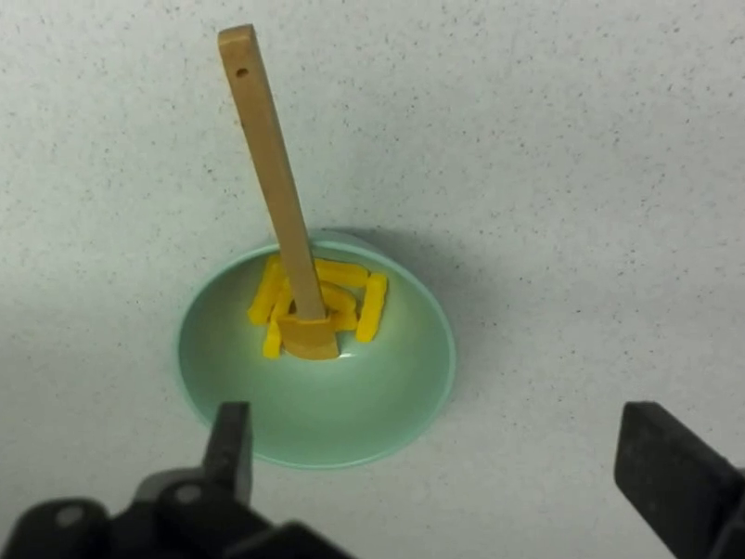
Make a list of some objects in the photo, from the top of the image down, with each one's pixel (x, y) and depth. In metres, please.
yellow stick: [267, 292]; 0.424 m
yellow stick: [374, 296]; 0.426 m
green bowl: [363, 405]; 0.472 m

